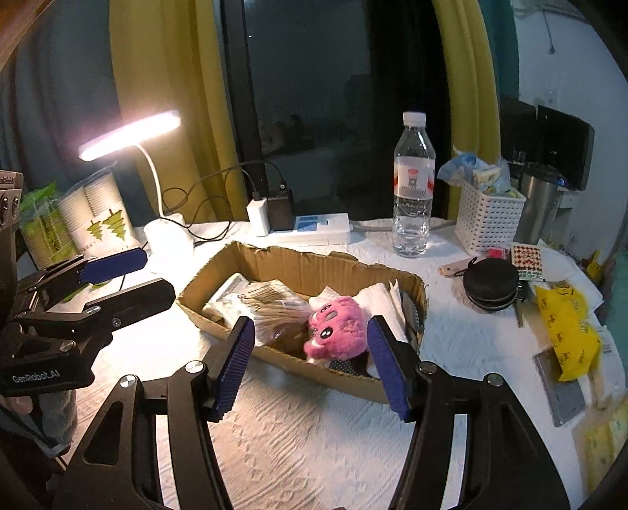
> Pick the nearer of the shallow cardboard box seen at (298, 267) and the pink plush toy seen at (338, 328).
the pink plush toy
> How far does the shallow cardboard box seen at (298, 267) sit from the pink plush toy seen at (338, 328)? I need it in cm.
13.1 centimeters
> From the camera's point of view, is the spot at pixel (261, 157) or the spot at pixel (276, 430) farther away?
the spot at pixel (261, 157)
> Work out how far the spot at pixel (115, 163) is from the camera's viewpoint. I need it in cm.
34.5 centimeters
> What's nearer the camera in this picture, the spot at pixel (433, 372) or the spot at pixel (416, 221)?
the spot at pixel (433, 372)
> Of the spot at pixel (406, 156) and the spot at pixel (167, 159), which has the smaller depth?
the spot at pixel (406, 156)
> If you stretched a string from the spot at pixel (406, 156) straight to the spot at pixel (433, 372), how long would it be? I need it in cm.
29.5 centimeters
